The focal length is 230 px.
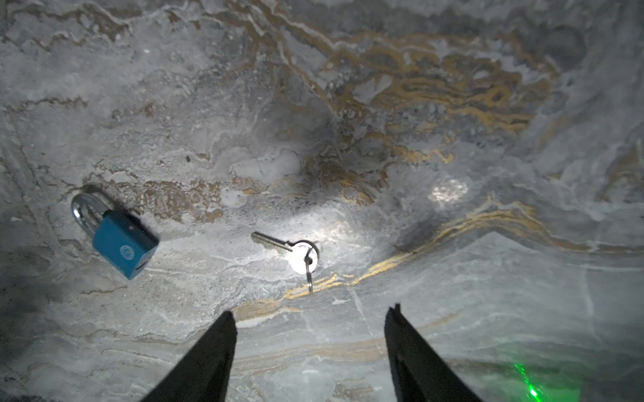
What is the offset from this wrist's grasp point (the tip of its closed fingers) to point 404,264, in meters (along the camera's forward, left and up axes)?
(0.026, -0.051, 0.016)

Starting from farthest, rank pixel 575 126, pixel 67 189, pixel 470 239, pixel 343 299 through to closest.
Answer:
pixel 67 189, pixel 343 299, pixel 470 239, pixel 575 126

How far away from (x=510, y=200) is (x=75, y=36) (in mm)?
232

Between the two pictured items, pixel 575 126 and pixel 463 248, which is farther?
pixel 463 248

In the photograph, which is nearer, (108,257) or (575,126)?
(575,126)

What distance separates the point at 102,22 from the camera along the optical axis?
0.116 metres

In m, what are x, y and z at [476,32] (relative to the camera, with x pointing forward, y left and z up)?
(0.082, -0.061, 0.056)

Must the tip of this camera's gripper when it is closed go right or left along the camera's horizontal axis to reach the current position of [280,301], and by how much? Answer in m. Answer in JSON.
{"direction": "left", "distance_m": 0.019}

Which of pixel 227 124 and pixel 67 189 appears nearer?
pixel 227 124

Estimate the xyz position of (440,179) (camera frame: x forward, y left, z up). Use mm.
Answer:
(102, -59, 7)

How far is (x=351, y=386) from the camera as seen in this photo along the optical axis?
6.41 inches

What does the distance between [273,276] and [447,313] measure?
10.3 centimetres

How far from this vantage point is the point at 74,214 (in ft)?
0.530

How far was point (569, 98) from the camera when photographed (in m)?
0.082

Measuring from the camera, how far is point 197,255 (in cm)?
15.6

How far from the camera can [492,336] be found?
12.2 centimetres

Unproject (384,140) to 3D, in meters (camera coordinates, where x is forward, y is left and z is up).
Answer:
(0.102, -0.034, 0.024)

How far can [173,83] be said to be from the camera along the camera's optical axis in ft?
0.386

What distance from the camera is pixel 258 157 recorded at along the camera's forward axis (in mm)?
120

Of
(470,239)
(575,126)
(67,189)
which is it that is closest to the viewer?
(575,126)

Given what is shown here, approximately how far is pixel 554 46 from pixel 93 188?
255 millimetres

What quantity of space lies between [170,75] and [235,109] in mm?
39

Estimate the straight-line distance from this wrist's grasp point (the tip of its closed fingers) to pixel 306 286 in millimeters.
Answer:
48

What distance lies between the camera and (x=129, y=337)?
0.702ft

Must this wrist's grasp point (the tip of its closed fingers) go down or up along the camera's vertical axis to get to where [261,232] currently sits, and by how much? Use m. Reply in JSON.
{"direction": "up", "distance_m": 0.029}

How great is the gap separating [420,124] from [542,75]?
0.042 meters

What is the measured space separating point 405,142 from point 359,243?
0.177 ft
